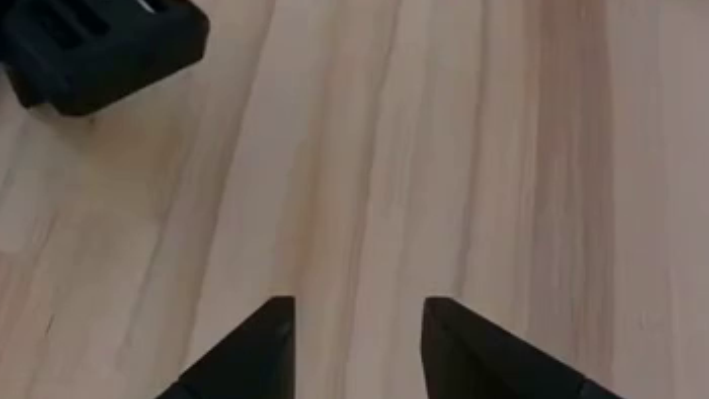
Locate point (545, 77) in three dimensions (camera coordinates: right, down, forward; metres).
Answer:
(0.075, -0.048, 0.266)

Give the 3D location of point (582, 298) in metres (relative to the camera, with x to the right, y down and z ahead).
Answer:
(0.076, 0.034, 0.226)

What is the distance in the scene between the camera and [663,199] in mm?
240

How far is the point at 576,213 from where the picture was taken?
0.24 m

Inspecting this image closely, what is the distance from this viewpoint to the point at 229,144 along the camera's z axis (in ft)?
0.86

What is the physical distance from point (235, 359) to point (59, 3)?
159 millimetres

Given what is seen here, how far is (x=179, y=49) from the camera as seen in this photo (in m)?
0.21

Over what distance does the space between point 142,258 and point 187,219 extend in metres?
0.02

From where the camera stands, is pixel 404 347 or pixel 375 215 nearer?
pixel 404 347

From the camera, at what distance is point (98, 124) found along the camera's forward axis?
27.1 centimetres

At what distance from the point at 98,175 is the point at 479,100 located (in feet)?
0.51

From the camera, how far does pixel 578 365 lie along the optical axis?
0.22 metres

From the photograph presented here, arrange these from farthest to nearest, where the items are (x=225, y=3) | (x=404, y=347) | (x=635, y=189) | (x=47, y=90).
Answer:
1. (x=225, y=3)
2. (x=635, y=189)
3. (x=404, y=347)
4. (x=47, y=90)

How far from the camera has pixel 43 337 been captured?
231 millimetres

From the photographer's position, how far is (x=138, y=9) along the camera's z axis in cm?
20.0

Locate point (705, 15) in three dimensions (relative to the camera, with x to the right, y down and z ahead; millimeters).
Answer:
(141, -74, 274)

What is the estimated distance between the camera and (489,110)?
0.26 m

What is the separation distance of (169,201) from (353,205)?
7.2cm

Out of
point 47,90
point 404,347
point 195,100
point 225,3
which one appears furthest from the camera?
point 225,3

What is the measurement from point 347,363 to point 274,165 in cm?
8.3

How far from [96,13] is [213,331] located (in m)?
0.11

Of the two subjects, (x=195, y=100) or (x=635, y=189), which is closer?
(x=635, y=189)

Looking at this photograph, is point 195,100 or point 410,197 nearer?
point 410,197
